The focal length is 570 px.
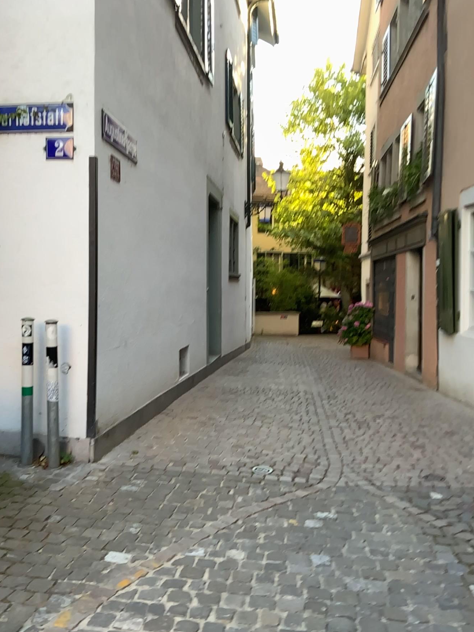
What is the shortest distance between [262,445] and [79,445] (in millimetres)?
1497

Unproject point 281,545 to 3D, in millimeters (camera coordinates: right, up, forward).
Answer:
(222, -1146, 2902)

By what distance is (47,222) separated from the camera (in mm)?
4096

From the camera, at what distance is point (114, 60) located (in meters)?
4.39

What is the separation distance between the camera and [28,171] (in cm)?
410

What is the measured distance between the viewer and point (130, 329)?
492 centimetres

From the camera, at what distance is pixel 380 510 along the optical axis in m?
3.41

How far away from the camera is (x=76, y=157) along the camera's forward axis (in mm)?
4040

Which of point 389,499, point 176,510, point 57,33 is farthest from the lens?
point 57,33

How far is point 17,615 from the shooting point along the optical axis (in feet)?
7.37

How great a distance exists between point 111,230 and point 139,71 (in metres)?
1.50

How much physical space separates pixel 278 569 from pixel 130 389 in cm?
262

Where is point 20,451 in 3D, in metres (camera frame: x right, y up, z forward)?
(-1.55, -0.96, 4.12)

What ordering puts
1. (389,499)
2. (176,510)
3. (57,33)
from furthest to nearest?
1. (57,33)
2. (389,499)
3. (176,510)

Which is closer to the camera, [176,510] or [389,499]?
[176,510]

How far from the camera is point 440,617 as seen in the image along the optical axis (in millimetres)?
2291

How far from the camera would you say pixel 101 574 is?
8.43ft

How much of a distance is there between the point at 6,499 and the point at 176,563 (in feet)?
4.15

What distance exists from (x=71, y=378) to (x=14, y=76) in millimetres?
2213

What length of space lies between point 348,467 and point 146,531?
178 cm

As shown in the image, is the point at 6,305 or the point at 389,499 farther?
the point at 6,305

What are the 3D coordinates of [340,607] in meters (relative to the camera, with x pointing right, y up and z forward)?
(0.42, -1.17, 2.35)
